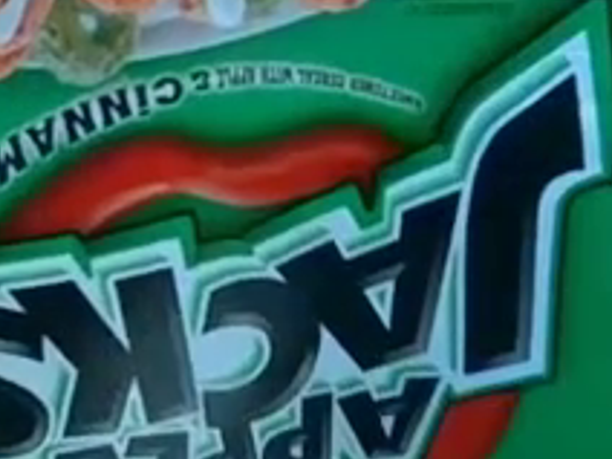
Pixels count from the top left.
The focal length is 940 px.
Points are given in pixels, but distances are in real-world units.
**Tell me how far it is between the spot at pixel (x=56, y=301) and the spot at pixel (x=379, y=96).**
1.1 in

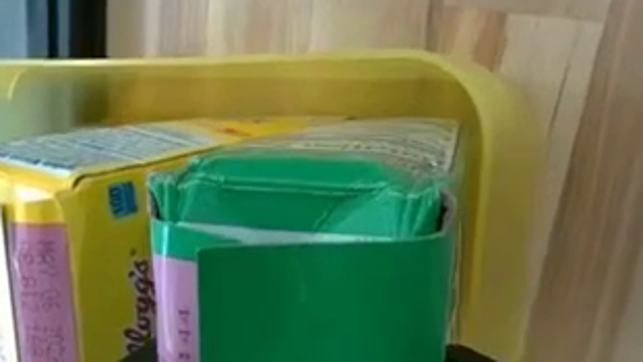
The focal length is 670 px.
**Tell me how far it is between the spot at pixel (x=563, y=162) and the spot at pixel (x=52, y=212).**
5.6 in

